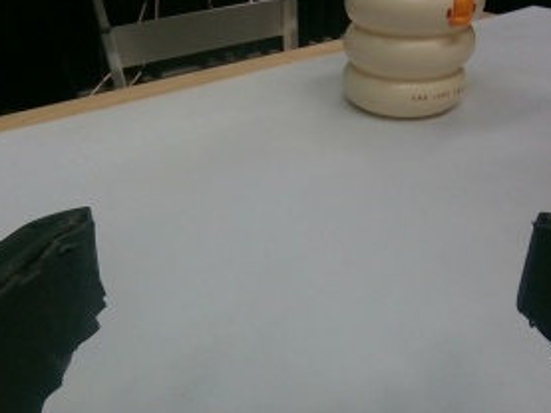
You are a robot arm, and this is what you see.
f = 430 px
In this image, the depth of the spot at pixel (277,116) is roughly 367 millimetres.
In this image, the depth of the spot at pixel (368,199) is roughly 267 millimetres.
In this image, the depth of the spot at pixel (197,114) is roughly 379 millimetres.
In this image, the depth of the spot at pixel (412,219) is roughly 250 millimetres.
